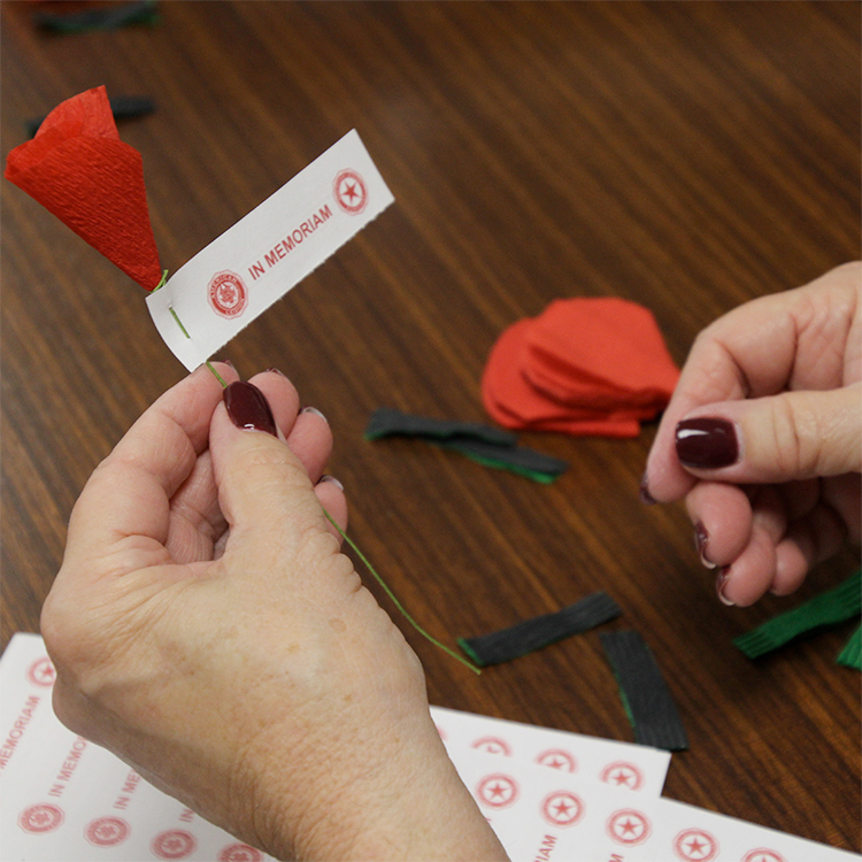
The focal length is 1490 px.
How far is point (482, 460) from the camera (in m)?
0.43
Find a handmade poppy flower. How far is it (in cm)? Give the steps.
Location: (92, 183)
Edges: (48, 114), (156, 286)
Apparent size = √((156 - 48)² + (286 - 114)²) = 203 px
Physical size ≈ 4.3 cm
Distance = focal length · physical size / apparent size = 1490 · 4.3 / 203 = 31.6 cm
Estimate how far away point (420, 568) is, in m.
0.41
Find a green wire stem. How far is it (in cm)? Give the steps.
Location: (370, 567)
Edges: (174, 315), (474, 670)
Apparent size = √((474 - 174)² + (670 - 315)²) = 465 px
Physical size ≈ 12.1 cm
Distance = focal length · physical size / apparent size = 1490 · 12.1 / 465 = 38.8 cm
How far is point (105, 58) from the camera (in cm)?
53.4
